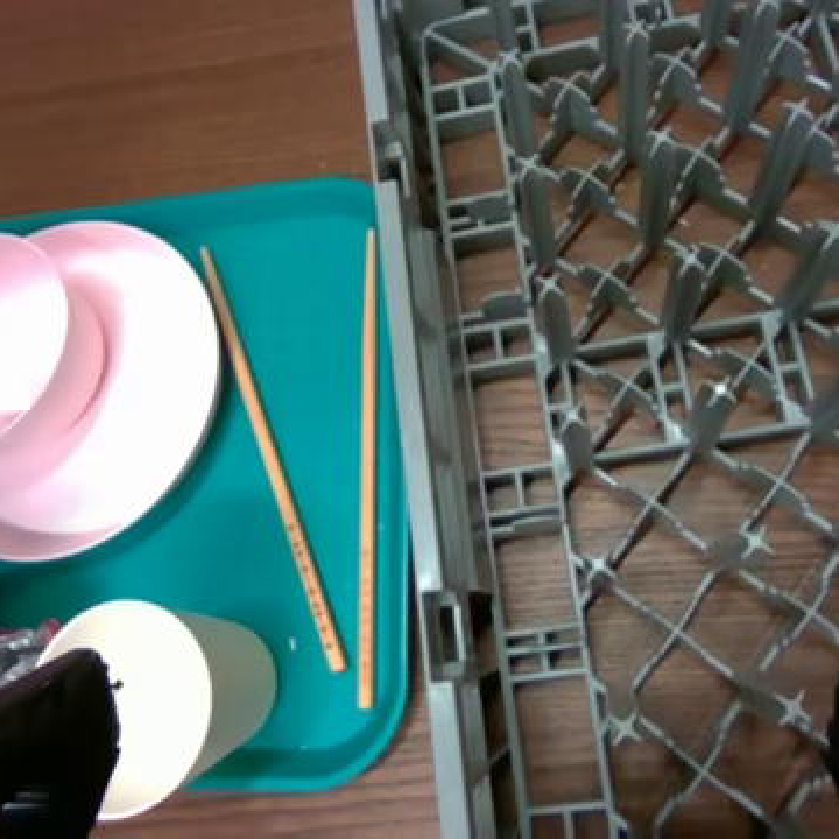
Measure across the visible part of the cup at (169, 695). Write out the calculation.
True size ≈ 6.8 cm
Endpoints: (132, 599), (199, 773)
Size in pixels = √((199 − 132)² + (773 − 599)²) = 186 px
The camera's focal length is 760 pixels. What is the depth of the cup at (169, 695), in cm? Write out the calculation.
Distance = focal length × true size / size in pixels = 760 × 6.8 / 186 = 27.8 cm
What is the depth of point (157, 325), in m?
0.409
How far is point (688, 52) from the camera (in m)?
0.385
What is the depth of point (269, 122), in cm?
44.4
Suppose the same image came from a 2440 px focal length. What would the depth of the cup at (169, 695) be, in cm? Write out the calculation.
Distance = focal length × true size / size in pixels = 2440 × 6.8 / 186 = 89.2 cm
